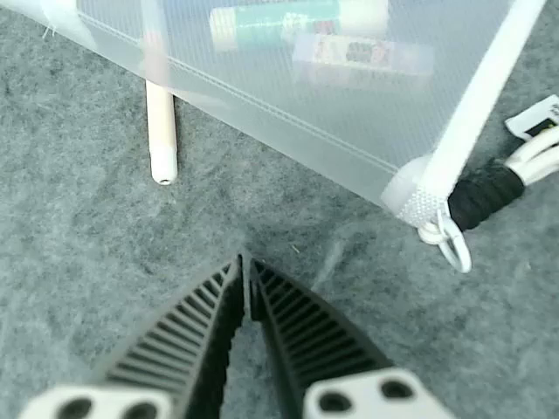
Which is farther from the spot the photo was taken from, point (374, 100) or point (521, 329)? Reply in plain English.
Point (374, 100) is the farther one.
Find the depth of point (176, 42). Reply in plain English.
Roughly 18.2 cm.
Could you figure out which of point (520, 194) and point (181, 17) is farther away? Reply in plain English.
Point (181, 17) sits farther back.
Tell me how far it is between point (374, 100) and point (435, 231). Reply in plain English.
I get 5.8 cm.
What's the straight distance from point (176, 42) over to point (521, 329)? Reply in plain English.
I get 18.2 cm.
